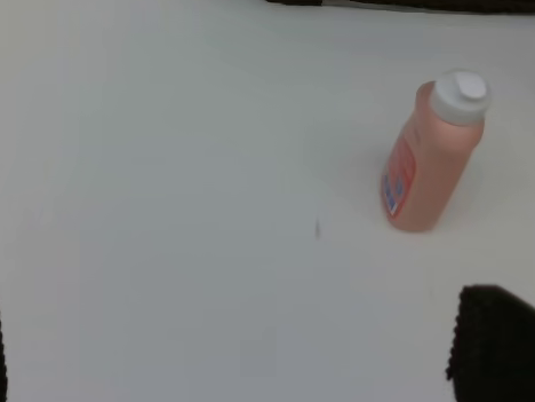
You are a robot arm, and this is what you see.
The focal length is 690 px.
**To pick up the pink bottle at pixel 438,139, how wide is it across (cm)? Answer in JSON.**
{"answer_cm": 4}

